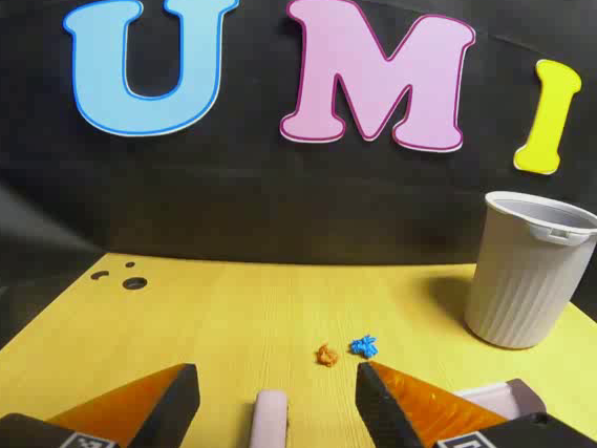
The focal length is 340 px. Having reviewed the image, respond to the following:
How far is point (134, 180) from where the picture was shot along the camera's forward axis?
0.62 meters

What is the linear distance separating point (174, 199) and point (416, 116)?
0.50m

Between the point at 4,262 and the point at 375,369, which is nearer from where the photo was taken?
the point at 375,369

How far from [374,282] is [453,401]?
59.2 centimetres

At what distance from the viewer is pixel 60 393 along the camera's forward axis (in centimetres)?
30.1

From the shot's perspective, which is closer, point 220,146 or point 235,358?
point 235,358

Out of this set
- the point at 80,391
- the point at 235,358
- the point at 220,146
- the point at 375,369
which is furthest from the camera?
the point at 220,146

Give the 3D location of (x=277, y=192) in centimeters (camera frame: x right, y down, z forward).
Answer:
(-4.0, -6.9, 64.6)

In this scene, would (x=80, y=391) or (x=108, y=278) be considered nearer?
(x=80, y=391)

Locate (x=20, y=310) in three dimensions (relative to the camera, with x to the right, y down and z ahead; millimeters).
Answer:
(-579, 212, 505)

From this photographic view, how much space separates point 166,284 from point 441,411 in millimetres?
604

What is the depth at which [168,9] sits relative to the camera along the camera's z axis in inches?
17.53

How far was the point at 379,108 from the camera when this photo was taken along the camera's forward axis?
563mm

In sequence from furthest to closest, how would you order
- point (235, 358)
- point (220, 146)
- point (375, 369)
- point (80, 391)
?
1. point (220, 146)
2. point (235, 358)
3. point (80, 391)
4. point (375, 369)

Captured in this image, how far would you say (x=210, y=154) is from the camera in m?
0.60

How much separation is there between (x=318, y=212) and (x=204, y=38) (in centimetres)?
43.6

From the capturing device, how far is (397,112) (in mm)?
568

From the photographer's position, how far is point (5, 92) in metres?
0.47

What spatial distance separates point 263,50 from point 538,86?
55.6cm

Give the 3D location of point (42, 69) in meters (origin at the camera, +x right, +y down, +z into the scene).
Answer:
(-0.515, -0.357, 0.465)

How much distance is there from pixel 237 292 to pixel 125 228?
301 mm

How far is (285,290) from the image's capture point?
641mm

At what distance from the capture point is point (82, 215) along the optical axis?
64.1cm
